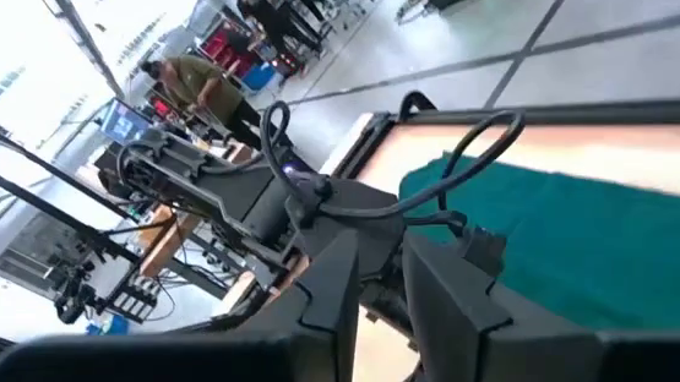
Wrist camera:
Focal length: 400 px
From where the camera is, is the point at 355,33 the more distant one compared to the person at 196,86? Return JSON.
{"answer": true}
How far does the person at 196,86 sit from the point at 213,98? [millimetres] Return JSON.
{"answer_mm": 163}
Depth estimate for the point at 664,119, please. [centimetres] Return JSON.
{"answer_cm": 38.5}
